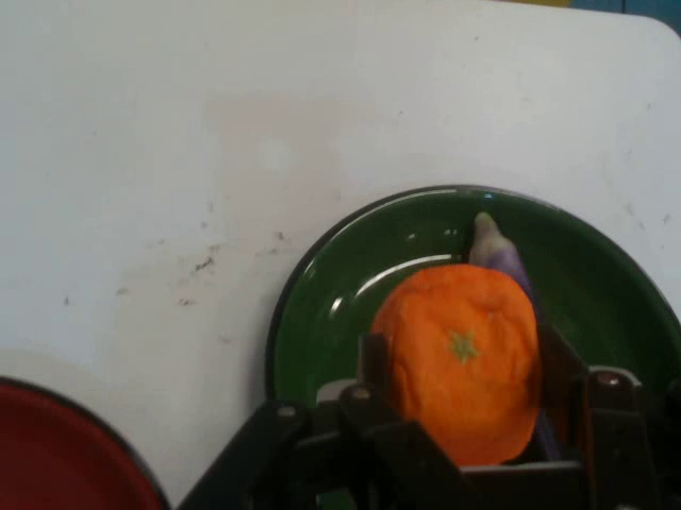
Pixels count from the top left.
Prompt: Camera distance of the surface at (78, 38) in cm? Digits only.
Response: 45.7

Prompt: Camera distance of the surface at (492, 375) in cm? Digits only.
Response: 16.4

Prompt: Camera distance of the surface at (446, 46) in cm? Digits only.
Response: 48.0

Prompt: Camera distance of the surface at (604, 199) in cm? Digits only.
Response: 42.5

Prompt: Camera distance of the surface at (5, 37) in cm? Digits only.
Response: 45.3

